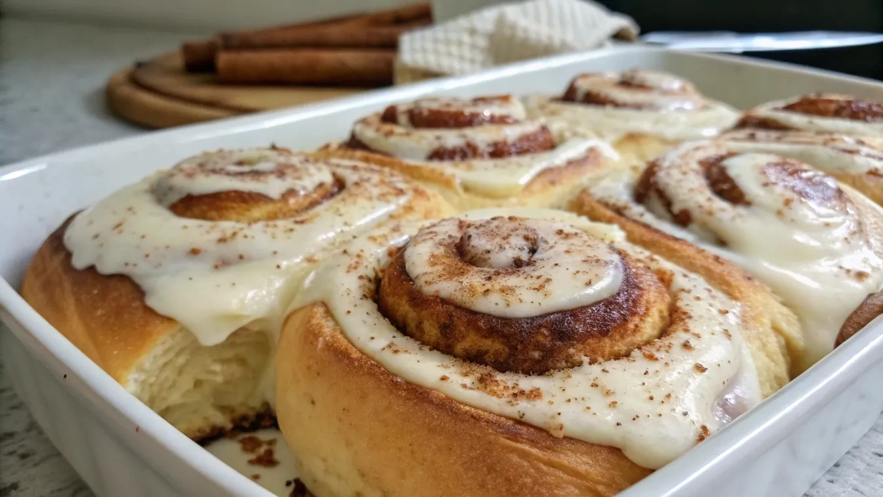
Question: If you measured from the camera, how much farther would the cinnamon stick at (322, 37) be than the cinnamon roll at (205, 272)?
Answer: 237 millimetres

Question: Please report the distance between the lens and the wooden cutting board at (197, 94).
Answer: 418 millimetres

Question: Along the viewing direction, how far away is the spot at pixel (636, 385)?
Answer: 201 millimetres

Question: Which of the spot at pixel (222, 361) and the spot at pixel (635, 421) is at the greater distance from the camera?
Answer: the spot at pixel (222, 361)

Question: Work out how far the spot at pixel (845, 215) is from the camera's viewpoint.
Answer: 254 millimetres

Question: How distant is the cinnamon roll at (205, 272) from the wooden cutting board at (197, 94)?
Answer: 194 millimetres

